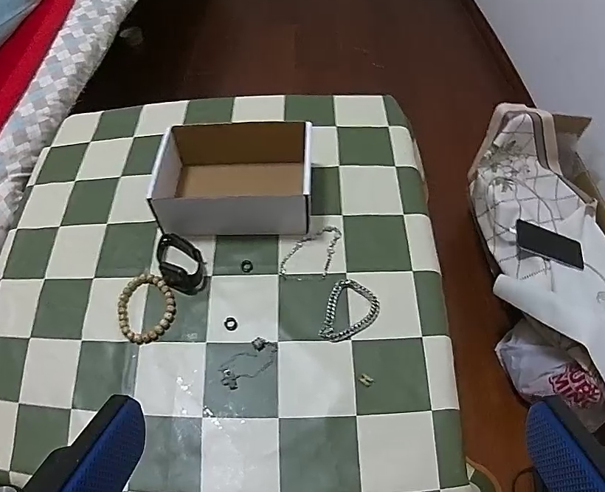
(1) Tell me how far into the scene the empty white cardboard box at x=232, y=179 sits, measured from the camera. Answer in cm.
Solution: 59.4 centimeters
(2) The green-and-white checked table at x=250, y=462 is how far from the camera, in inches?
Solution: 15.9 inches
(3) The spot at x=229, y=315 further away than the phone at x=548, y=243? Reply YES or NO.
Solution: NO
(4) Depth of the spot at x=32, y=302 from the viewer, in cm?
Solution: 50.2 centimeters
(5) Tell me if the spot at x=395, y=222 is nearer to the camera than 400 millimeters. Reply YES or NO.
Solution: NO
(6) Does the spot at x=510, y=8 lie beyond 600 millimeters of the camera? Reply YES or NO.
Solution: YES
